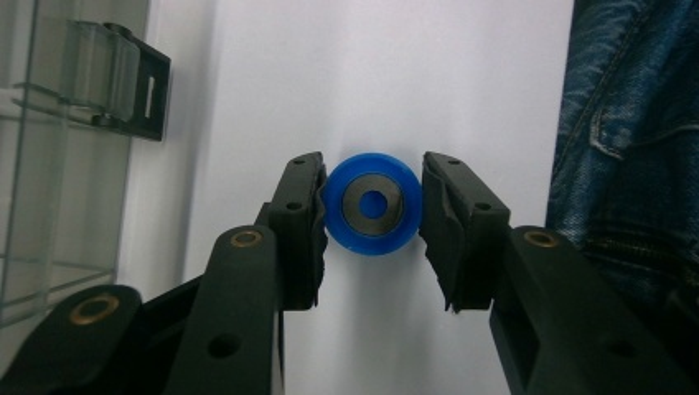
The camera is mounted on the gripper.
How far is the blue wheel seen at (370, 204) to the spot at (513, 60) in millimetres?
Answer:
71 millimetres
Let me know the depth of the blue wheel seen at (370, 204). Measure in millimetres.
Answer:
97 millimetres
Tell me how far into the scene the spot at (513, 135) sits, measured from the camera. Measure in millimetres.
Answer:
117 millimetres
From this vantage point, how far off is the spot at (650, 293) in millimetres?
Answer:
130 millimetres
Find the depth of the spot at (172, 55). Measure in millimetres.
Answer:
119 millimetres
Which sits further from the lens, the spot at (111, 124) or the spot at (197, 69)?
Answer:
the spot at (197, 69)
